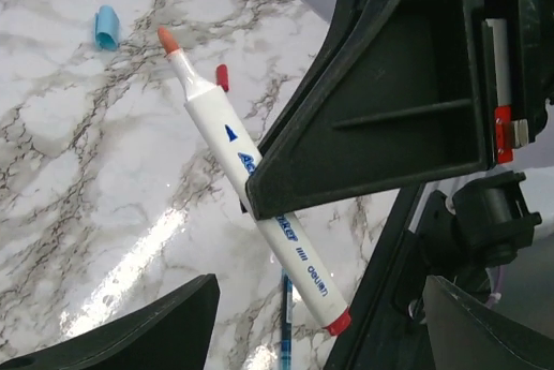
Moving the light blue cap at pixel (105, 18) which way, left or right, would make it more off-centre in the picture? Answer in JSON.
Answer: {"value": "left"}
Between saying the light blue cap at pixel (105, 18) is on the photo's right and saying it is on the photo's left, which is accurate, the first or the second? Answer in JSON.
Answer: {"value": "the second"}
